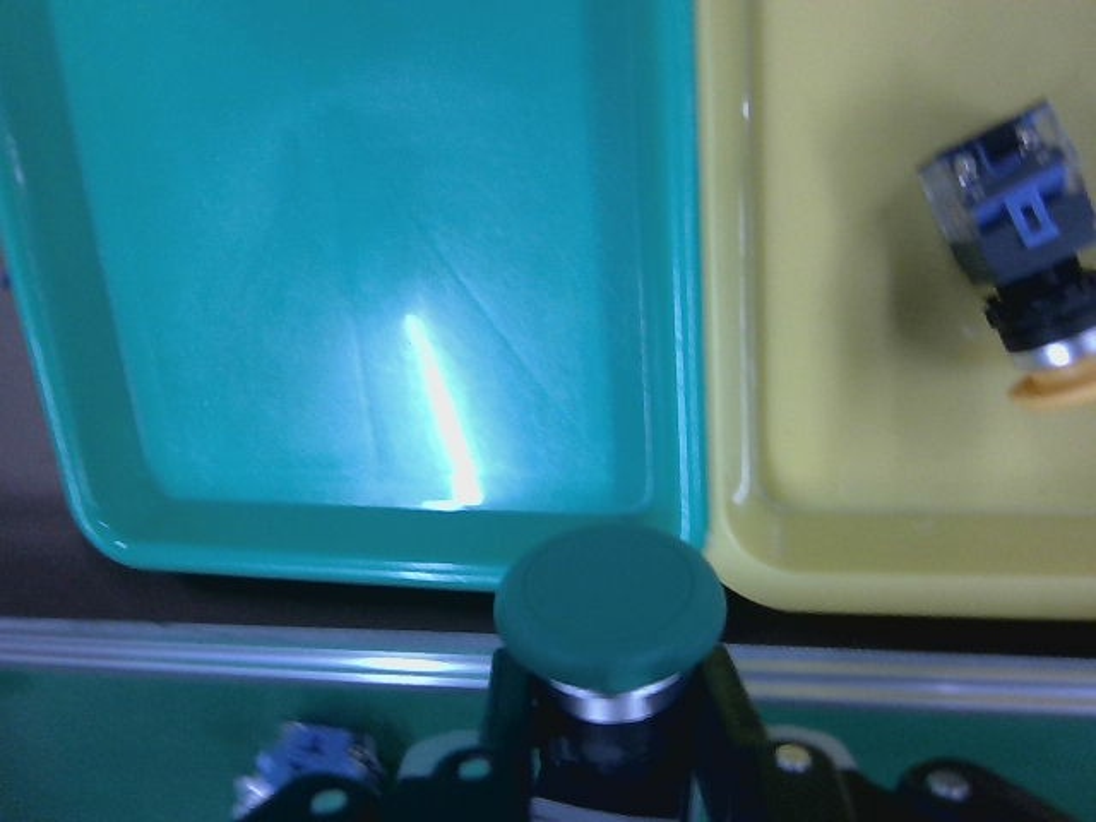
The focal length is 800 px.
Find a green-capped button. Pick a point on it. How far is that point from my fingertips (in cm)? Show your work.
Where the fingertips would meet: pixel (610, 697), depth ≈ 16.0 cm
Green-capped button: pixel (610, 608), depth ≈ 14.1 cm
Forward = object depth - fingertip depth = 14.1 - 16.0 = -1.9 cm
Right of the fingertips ≈ -0.1 cm
Down from the fingertips ≈ -2.3 cm
Total distance = √(forward² + right² + down²) = √((-1.9)² + (-0.1)² + (-2.3)²) = 3.0 cm
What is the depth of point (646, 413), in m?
0.28
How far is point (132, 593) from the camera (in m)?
0.35
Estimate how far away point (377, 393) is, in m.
0.30
